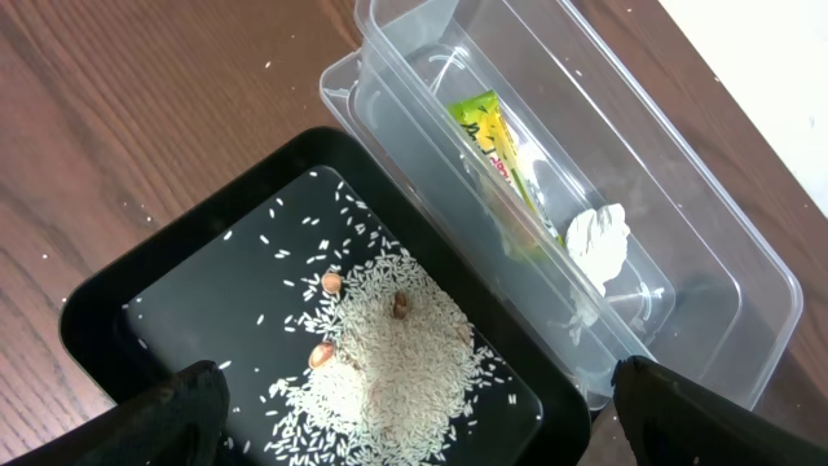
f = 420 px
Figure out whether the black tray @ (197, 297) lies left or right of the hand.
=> Left, as far as I can tell.
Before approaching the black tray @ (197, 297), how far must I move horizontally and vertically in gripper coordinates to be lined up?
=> It's 138 mm left and 76 mm down.
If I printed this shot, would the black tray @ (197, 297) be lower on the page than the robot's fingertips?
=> No.
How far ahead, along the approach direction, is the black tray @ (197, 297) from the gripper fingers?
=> Something like 146 mm.
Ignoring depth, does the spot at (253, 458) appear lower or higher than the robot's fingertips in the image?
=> In the image, the spot at (253, 458) appears lower than the robot's fingertips.
